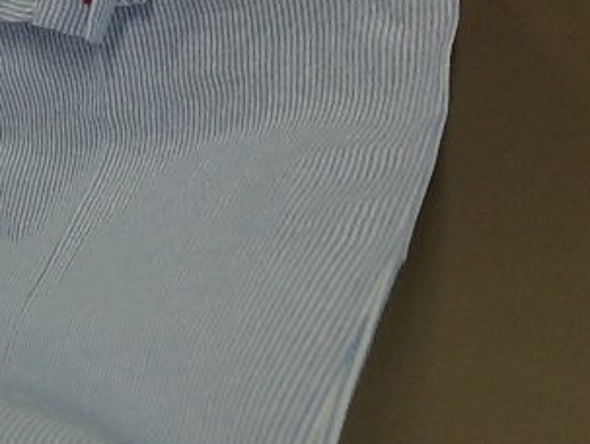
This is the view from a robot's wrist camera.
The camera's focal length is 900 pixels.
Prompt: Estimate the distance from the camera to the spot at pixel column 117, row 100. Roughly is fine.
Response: Depth: 37 cm.

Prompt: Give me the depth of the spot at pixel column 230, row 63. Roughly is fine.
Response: Maybe 35 cm.

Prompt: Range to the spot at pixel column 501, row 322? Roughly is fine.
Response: 35 cm.

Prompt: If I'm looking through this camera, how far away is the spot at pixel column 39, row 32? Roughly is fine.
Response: About 37 cm.

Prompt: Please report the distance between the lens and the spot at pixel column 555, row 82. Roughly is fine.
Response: It's about 33 cm away.

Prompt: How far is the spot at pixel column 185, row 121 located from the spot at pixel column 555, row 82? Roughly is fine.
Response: That's roughly 14 cm.

